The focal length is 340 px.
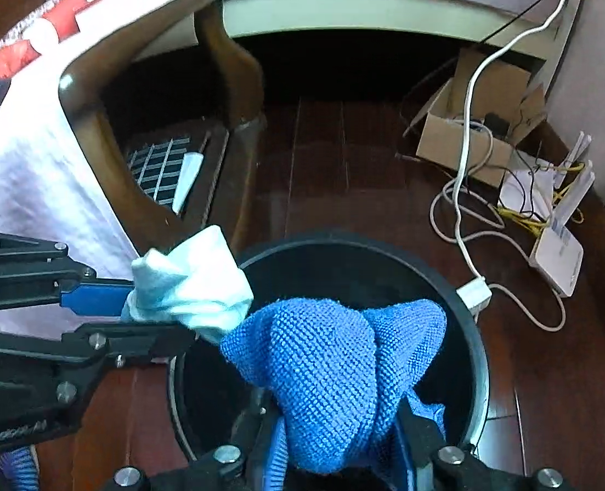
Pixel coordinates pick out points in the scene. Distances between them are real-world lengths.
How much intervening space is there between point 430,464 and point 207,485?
52 millimetres

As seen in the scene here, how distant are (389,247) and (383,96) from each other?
2.569 ft

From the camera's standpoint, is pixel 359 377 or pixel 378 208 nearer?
pixel 359 377

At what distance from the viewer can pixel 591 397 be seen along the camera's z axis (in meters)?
0.367

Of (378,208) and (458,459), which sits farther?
(378,208)

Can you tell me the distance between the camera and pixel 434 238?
58.5 centimetres

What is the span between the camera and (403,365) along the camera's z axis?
0.298ft

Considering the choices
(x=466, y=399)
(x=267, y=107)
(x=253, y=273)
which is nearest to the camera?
(x=466, y=399)

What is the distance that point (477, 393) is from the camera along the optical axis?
0.659 feet

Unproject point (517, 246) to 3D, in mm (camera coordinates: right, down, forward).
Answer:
(403, -12, 548)

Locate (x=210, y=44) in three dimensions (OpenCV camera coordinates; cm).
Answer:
(-17.3, -37.6, 52.7)

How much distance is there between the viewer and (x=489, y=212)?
602 millimetres

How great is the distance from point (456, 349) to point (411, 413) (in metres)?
0.188

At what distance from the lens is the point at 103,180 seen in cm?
19.6

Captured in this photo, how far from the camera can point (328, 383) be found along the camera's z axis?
0.083 metres

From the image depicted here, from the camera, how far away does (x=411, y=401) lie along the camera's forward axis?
0.286ft

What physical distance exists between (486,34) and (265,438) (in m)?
0.867

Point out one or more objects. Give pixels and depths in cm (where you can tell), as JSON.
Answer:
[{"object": "wooden desk", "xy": [222, 68], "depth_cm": 57.9}, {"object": "pale pink cloth", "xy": [41, 188]}, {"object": "bunched blue knitted cloth", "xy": [332, 364], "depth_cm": 8.6}, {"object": "open cardboard box", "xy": [439, 141], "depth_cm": 65.3}, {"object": "white router", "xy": [559, 253], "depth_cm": 49.4}, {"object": "dark wooden floor", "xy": [568, 364], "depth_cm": 41.0}]
